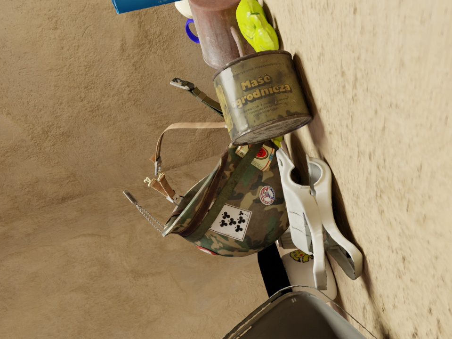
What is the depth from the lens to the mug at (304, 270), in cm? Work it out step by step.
Edge pixels: (279, 247), (335, 298)
Physical span across the line of sight ≈ 12.4 cm
Span in pixels = sqrt((335 - 279)^2 + (298 - 247)^2) = 76 px
Focal length ≈ 430 px
Distance from the camera = focal length * physical span / span in pixels = 430 * 12.4 / 76 = 70.2 cm
